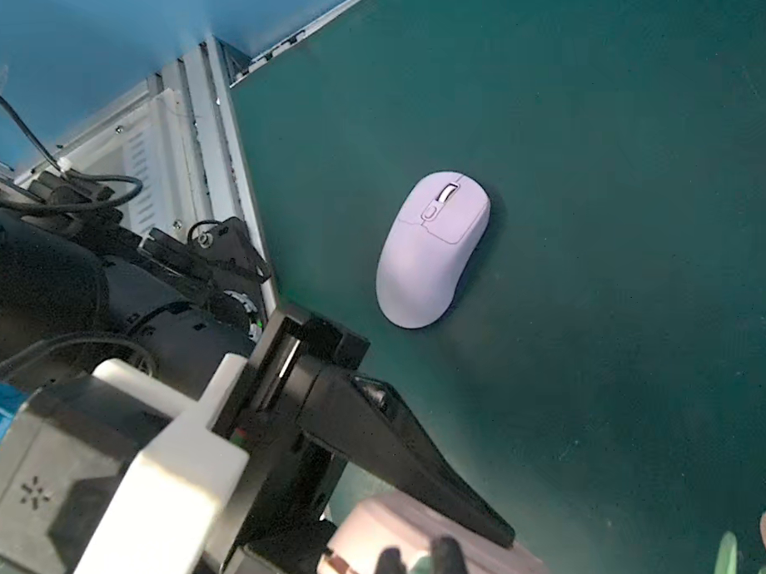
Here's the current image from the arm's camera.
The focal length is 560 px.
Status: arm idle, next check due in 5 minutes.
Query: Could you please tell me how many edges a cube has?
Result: Twelve edges
Query: How wide is the lilac mouse at column 432, row 249, so I know how far to open the claw, in mm? Reply in plain English.
Result: A grasp on the lilac mouse at column 432, row 249 requires a jaw opening of about 60mm.
Query: What's the end-to-end length of the lilac mouse at column 432, row 249, in mm? Reply in plain English.
Result: The physical length of the lilac mouse at column 432, row 249 comes to roughly 112mm.
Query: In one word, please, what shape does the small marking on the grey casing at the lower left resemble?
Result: Starburst
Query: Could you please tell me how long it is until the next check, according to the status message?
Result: The next check is due in 5 minutes.
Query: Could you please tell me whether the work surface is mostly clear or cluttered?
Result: Mostly clear
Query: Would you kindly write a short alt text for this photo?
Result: A lilac computer mouse rests on a dark green surface beside a black robotic gripper.
